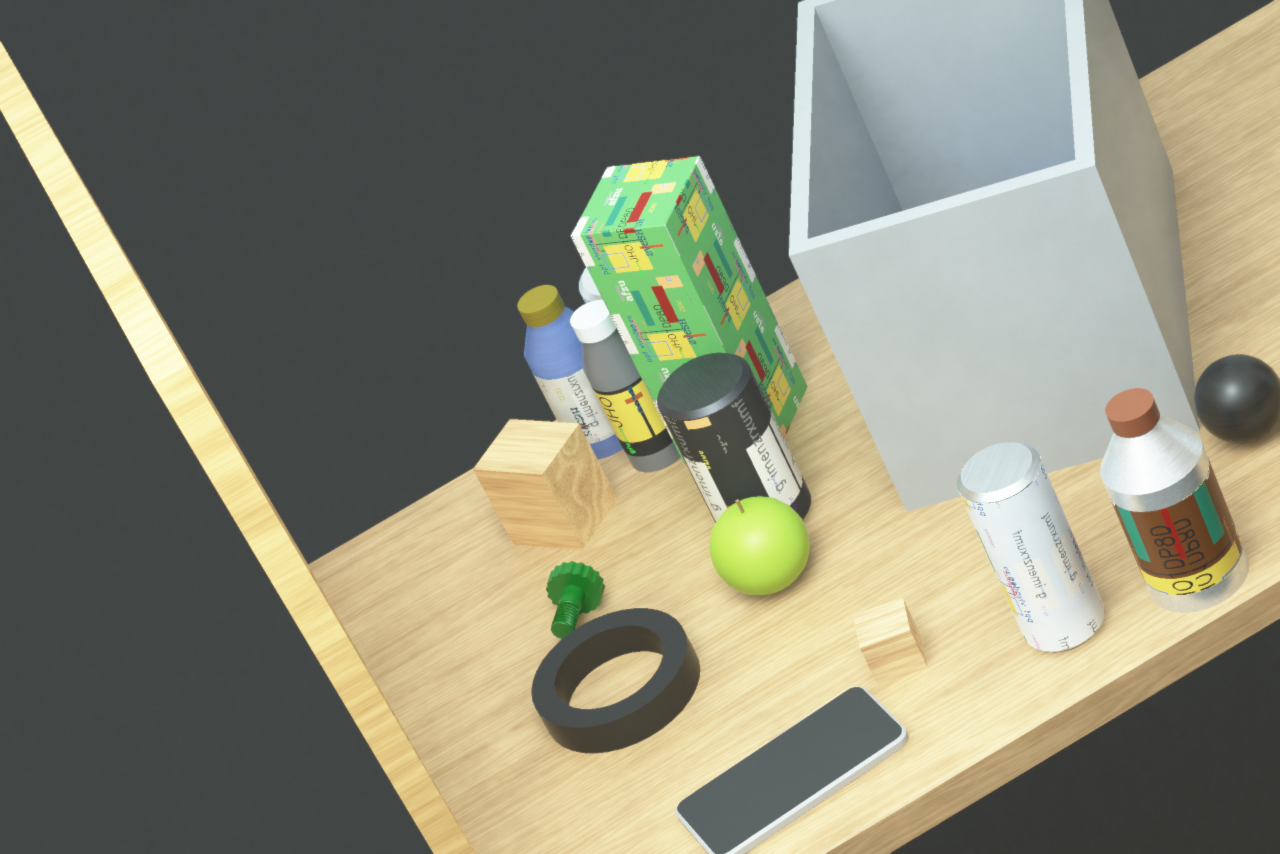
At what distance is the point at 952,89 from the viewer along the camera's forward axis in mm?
2615

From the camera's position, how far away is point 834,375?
2628mm

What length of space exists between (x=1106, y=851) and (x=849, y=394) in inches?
24.37

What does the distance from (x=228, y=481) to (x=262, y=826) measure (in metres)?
1.556

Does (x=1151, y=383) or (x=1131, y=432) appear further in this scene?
(x=1151, y=383)

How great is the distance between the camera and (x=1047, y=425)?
2.429 m

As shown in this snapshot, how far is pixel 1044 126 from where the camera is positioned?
263.0cm

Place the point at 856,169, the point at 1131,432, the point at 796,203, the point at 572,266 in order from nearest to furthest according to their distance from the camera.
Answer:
the point at 1131,432, the point at 796,203, the point at 856,169, the point at 572,266

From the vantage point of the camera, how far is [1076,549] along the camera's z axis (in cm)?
228.6

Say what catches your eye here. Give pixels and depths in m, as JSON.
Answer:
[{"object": "bottle", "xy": [1170, 507], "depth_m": 2.245}, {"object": "bolt", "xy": [573, 594], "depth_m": 2.507}]

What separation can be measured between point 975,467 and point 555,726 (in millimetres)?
341

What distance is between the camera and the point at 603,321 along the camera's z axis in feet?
8.392

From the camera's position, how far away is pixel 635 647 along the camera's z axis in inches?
97.37

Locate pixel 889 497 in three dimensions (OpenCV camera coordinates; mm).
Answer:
(166, 47, 2498)

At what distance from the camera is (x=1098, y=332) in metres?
2.381

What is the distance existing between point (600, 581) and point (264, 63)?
89.18 inches

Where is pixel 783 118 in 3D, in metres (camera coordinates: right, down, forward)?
(0.156, -0.336, 4.097)
